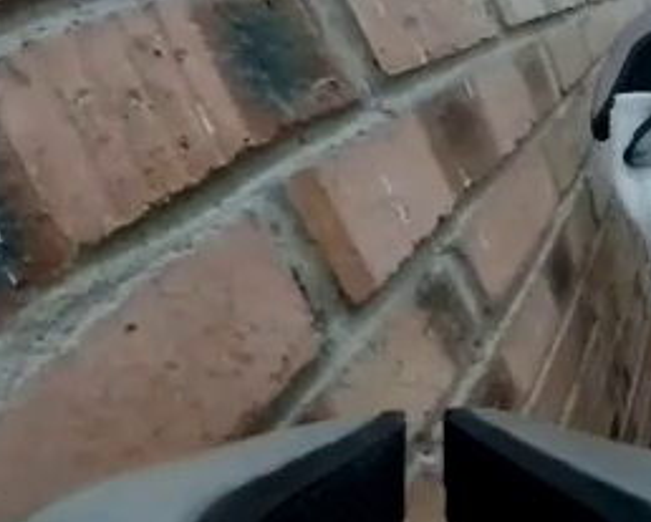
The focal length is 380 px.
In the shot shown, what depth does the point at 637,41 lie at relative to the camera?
0.184 meters

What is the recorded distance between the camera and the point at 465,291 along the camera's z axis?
0.164m

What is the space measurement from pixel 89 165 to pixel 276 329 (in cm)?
6.4

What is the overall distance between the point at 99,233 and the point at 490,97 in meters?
0.184

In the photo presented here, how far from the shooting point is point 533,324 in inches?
8.01

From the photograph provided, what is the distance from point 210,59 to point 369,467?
0.112 meters

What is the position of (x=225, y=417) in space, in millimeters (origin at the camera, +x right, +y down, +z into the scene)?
(-28, 42, 105)

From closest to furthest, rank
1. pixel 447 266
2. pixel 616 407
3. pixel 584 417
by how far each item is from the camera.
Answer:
1. pixel 447 266
2. pixel 584 417
3. pixel 616 407

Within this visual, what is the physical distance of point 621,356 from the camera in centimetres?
33.6

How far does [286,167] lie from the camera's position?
0.115 metres

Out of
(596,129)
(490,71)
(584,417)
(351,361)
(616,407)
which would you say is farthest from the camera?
(616,407)

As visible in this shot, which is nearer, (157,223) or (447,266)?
(157,223)

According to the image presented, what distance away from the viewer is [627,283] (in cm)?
34.9

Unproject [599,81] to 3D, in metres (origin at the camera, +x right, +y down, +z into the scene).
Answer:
(0.197, -0.135, 0.215)

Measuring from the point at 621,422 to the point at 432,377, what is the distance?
38.7 cm

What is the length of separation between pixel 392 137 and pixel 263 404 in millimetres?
102

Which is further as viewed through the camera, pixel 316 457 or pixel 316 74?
pixel 316 74

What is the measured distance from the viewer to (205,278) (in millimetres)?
102

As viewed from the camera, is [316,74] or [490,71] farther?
[490,71]

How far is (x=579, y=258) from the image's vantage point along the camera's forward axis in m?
0.252

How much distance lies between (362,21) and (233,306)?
110mm

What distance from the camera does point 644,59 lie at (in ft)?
0.614

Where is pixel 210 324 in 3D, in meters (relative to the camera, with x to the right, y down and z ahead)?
(-0.030, 0.017, 0.103)
